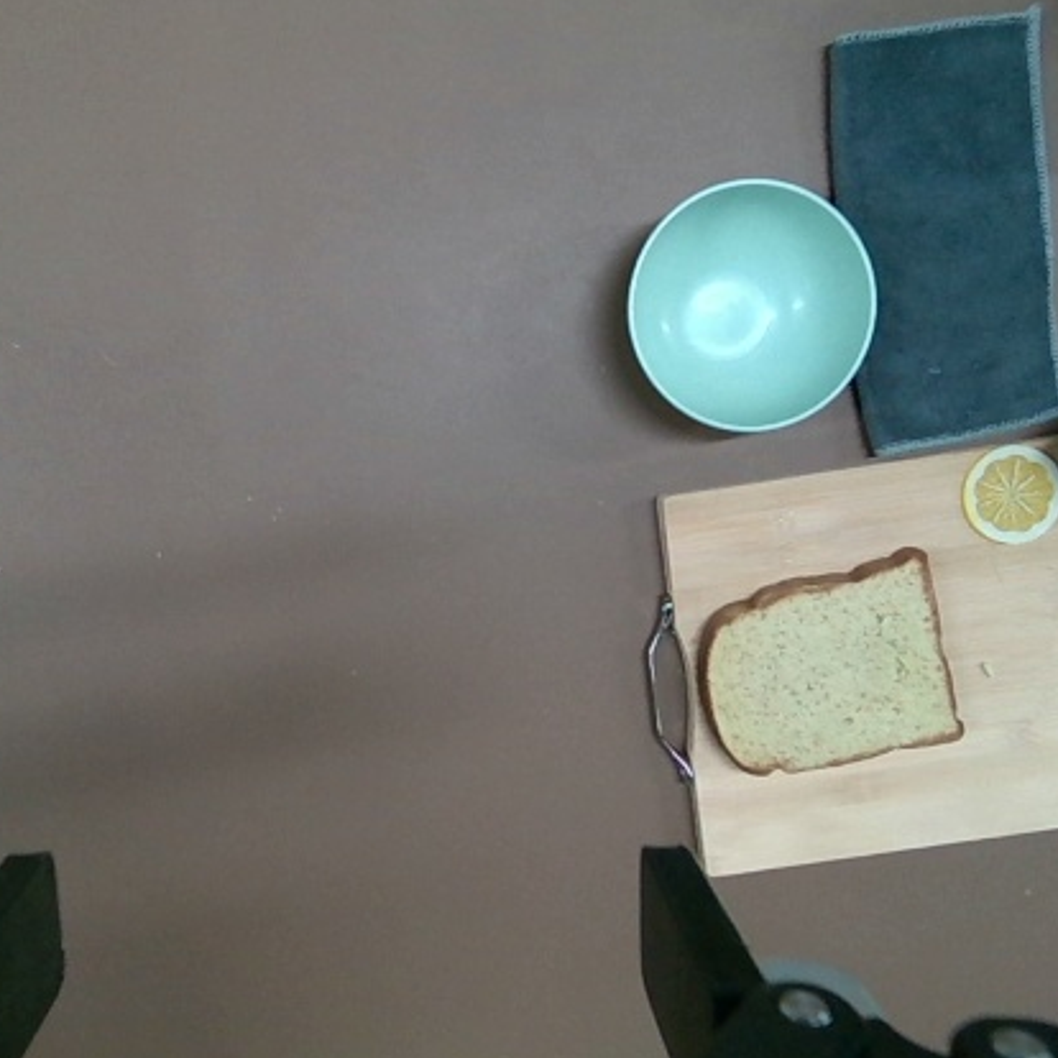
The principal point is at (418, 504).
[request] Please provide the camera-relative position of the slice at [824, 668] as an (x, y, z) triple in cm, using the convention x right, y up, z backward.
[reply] (24.3, -9.8, -59.0)
